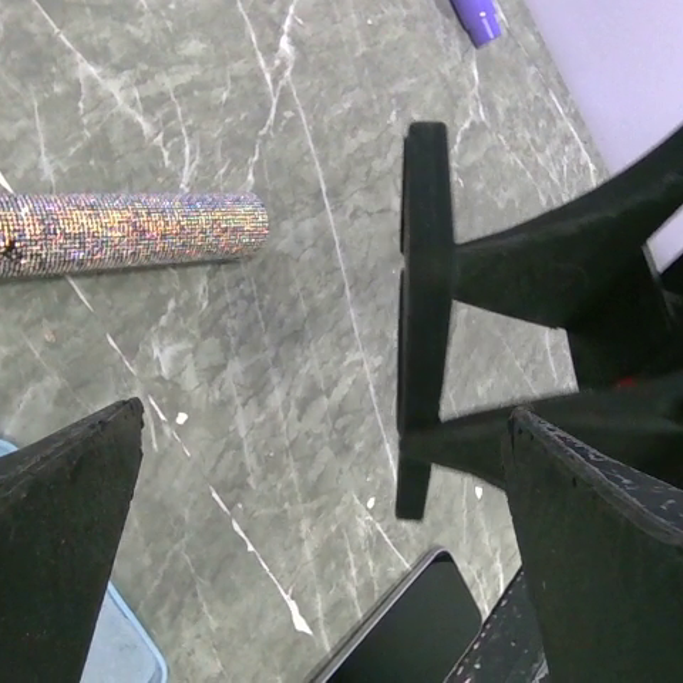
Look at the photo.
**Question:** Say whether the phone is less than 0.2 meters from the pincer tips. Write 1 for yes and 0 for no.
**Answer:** 0

